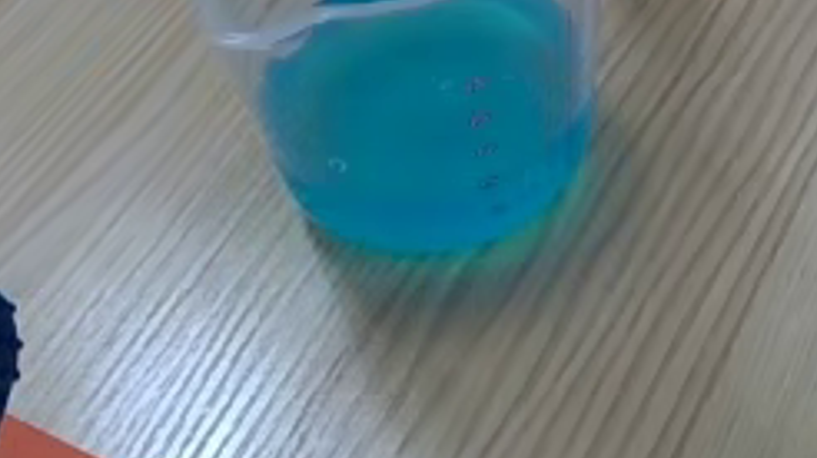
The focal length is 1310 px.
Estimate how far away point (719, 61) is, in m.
0.323
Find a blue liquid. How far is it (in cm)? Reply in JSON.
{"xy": [430, 127], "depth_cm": 25.8}
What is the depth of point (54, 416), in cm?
28.9
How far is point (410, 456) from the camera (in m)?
0.269
